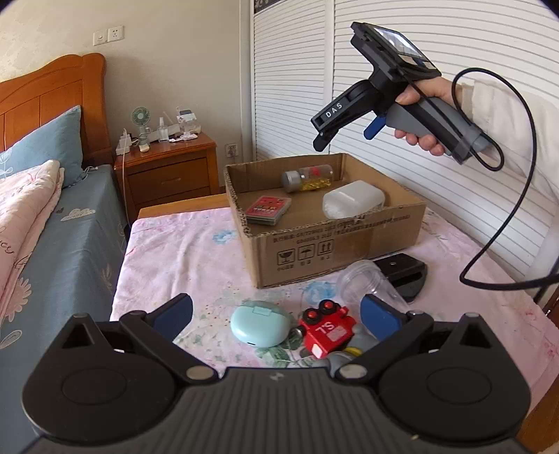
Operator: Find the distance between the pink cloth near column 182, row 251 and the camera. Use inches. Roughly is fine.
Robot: 14
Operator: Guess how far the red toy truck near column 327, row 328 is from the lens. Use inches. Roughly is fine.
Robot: 9
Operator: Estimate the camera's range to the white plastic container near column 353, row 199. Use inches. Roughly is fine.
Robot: 14
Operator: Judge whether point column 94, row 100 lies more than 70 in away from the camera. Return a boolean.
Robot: False
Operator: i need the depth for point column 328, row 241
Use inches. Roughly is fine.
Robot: 12
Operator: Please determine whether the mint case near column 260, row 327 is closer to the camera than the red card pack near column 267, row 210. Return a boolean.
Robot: True
